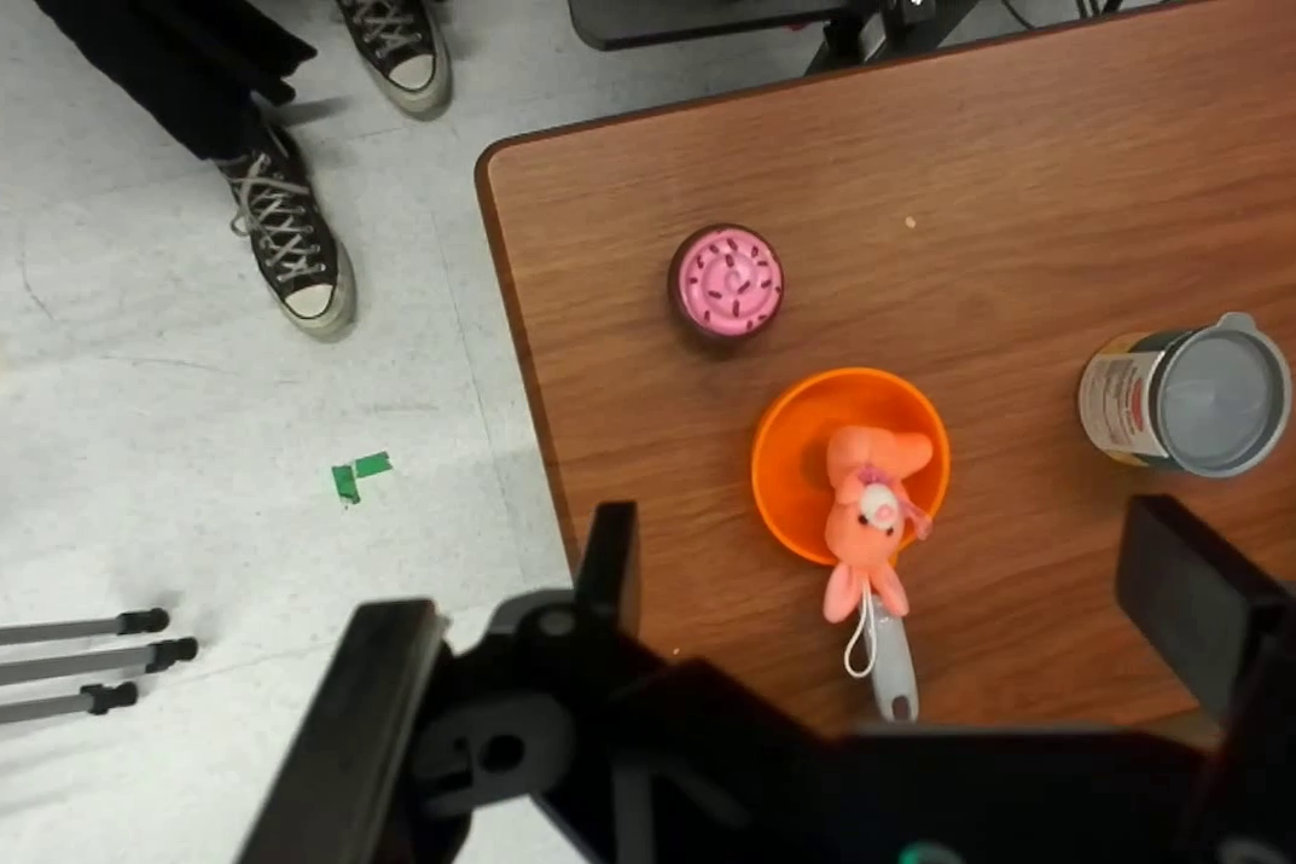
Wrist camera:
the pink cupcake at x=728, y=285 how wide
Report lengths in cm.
4.7 cm

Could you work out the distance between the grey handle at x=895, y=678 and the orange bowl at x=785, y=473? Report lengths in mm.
104 mm

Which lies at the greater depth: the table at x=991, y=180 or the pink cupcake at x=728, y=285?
the table

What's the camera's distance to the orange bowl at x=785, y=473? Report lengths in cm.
41.1 cm

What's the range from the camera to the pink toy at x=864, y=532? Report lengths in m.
0.378 m

